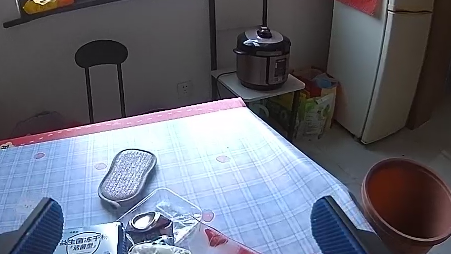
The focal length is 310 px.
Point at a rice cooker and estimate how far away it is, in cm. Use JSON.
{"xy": [261, 51], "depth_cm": 139.7}
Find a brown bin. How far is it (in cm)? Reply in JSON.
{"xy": [409, 206], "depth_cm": 63.1}
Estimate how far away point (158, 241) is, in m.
0.464
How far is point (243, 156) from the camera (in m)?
0.664
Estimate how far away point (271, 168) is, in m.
0.620
